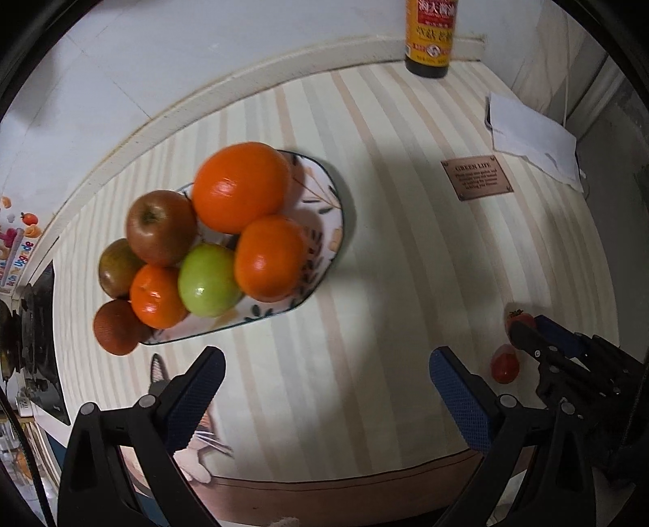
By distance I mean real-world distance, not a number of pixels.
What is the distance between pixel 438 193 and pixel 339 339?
6.33 inches

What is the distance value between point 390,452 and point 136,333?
0.252m

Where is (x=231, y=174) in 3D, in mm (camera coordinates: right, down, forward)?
(-67, -71, 155)

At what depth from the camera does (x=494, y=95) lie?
19.1 cm

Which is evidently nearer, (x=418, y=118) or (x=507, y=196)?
(x=507, y=196)

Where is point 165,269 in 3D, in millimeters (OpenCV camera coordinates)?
(-139, -5, 184)

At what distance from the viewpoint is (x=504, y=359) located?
158 mm

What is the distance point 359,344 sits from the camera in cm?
19.5

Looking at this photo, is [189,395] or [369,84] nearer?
[189,395]

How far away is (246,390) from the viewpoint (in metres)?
0.202

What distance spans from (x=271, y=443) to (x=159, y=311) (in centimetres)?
15.5

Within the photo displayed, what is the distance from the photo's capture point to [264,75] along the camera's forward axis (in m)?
0.251

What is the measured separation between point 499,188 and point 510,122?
9.5 cm

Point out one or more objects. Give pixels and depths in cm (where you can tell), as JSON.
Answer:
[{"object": "floral plate", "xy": [324, 227], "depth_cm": 20.0}, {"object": "brown label plate", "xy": [476, 178], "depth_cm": 20.5}, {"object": "tomatoes", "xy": [504, 367], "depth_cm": 15.5}, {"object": "stove", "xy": [29, 324]}, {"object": "white cloth", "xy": [527, 138]}, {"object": "soy sauce bottle", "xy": [428, 37]}]

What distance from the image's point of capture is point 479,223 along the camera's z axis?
19.6cm

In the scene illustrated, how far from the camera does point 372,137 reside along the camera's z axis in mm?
231

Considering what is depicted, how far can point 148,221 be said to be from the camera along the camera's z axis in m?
0.143

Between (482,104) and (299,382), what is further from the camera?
(482,104)
